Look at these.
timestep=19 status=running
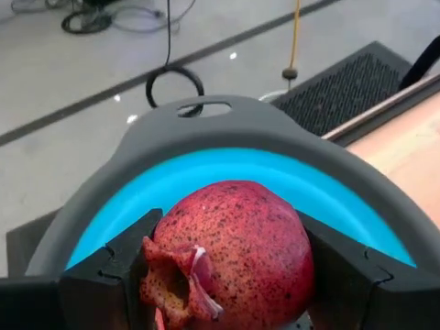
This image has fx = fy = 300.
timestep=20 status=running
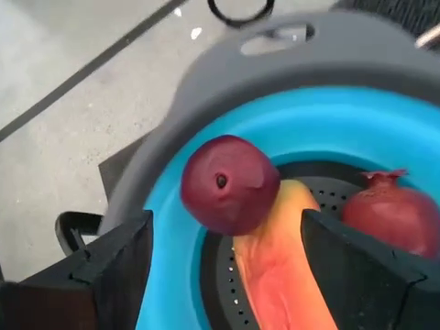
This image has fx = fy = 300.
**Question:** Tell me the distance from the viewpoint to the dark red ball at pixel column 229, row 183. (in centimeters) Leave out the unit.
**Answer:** 12.3

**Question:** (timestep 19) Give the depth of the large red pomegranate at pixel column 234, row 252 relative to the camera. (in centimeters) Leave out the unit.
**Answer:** 7.1

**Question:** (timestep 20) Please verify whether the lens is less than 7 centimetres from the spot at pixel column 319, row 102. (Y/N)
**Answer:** N

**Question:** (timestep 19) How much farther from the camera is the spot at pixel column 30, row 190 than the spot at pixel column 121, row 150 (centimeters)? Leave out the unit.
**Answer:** 112.6

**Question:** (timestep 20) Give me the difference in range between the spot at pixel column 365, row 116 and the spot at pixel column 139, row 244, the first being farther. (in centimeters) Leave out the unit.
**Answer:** 6.1

